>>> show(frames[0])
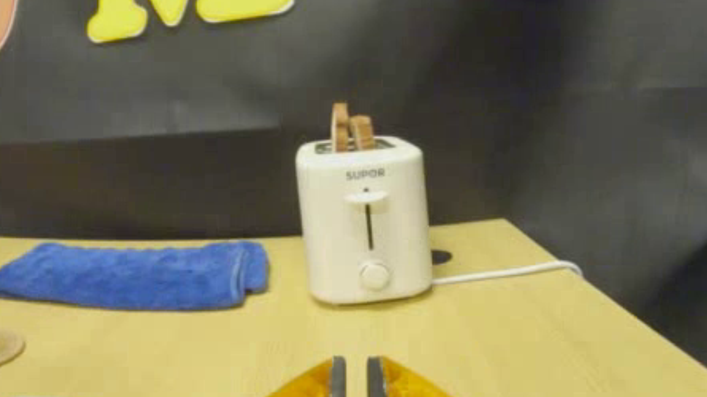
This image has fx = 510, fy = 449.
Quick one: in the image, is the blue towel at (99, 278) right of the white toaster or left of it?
left

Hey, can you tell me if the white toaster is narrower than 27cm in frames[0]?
Yep

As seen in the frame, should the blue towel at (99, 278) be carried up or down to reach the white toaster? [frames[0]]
up

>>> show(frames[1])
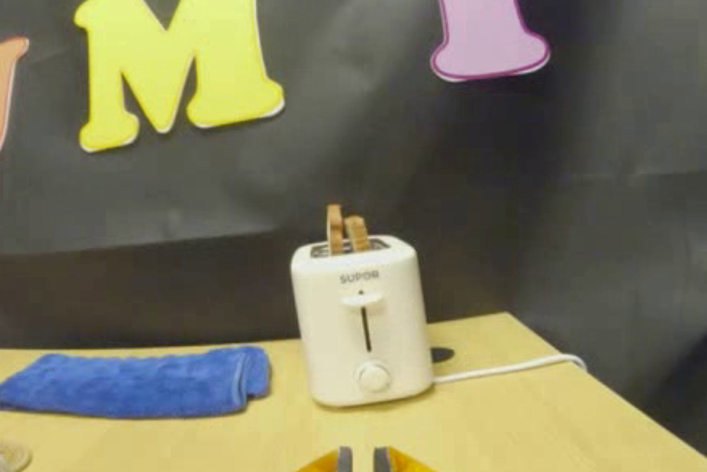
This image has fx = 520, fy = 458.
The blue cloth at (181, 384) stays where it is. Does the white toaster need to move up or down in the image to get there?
down

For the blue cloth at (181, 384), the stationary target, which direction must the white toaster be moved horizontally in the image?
left

